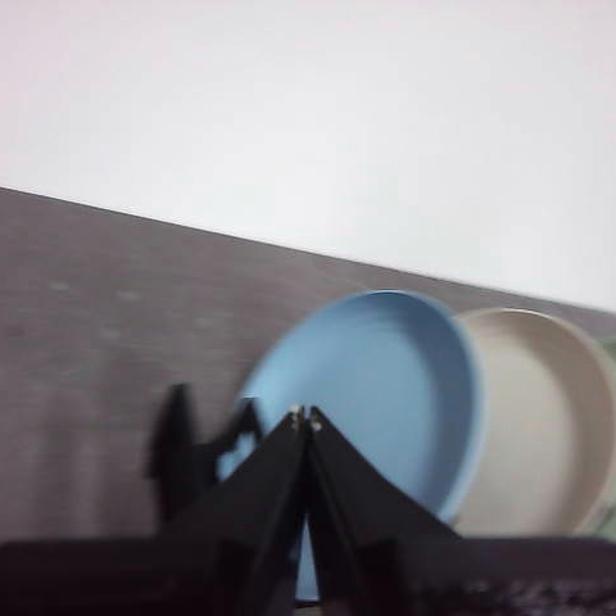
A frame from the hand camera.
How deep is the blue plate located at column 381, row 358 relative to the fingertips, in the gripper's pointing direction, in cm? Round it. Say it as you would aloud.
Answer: Twenty-six centimetres
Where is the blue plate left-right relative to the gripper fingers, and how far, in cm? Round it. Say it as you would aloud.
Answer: Five centimetres right
